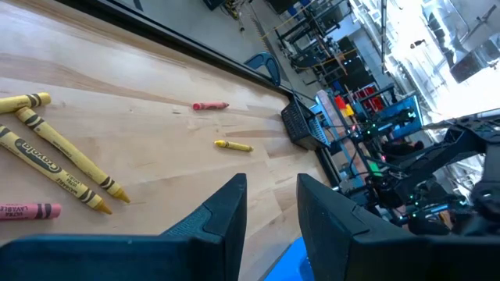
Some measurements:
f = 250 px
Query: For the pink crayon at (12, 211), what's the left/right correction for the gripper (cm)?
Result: 14.0 centimeters left
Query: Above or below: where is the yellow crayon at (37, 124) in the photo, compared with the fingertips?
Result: Above
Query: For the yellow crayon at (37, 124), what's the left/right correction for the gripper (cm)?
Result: 15.3 centimeters left
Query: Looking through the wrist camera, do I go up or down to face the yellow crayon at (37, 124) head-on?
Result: Up
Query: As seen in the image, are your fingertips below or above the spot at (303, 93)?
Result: Below
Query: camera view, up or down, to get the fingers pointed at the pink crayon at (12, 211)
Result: Down
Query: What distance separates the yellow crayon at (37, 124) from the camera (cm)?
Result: 16.6 centimeters
